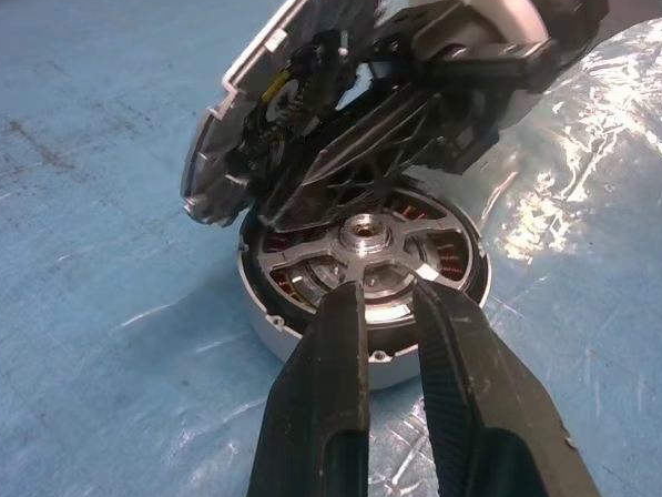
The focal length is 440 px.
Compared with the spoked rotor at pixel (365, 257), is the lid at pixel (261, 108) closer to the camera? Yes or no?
Yes
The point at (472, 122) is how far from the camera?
6.2 in
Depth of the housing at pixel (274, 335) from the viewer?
5.4 in
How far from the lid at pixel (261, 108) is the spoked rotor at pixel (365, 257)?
2.2 in
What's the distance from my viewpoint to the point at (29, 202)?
8.0 in
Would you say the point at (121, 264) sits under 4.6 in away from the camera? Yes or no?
No
